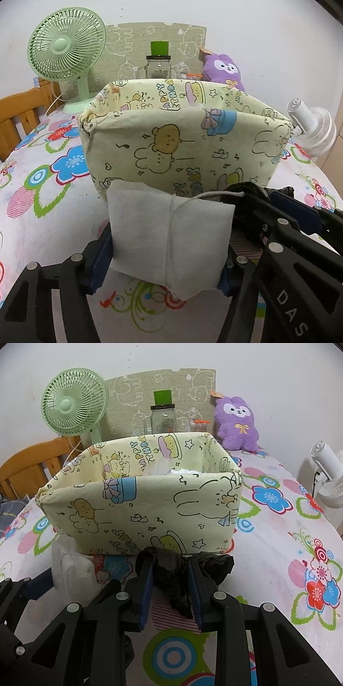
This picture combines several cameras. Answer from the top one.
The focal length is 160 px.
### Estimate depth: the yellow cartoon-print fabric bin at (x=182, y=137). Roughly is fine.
About 112 mm from the camera.

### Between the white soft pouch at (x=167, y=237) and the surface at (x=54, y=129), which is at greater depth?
I think the surface at (x=54, y=129).

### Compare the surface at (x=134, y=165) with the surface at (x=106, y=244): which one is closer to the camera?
Looks like the surface at (x=106, y=244).

